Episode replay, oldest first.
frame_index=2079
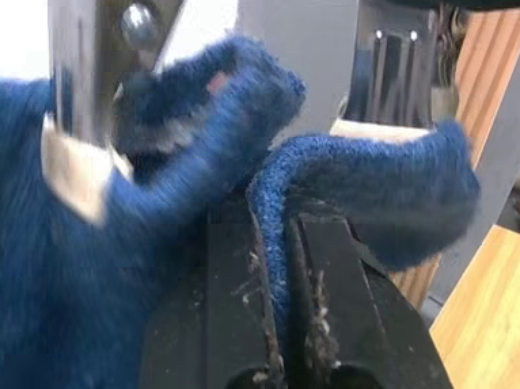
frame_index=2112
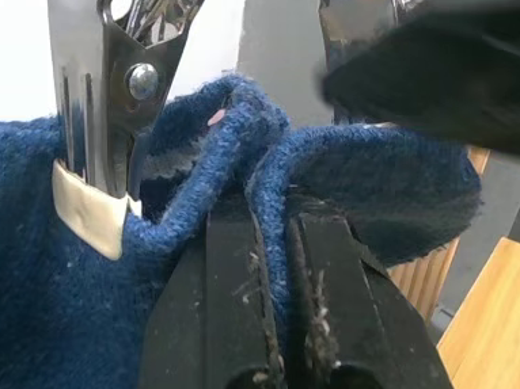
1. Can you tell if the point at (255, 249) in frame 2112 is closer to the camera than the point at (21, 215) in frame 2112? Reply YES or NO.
YES
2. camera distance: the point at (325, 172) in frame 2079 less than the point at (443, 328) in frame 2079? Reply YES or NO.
YES
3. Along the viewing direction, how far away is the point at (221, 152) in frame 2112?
approx. 86 mm
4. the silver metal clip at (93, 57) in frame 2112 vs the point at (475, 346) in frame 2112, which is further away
the point at (475, 346) in frame 2112
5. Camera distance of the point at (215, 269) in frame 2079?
approx. 70 mm
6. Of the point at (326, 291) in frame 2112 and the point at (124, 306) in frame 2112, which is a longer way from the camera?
the point at (124, 306) in frame 2112
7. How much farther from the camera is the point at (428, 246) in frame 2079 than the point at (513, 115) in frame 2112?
46 mm
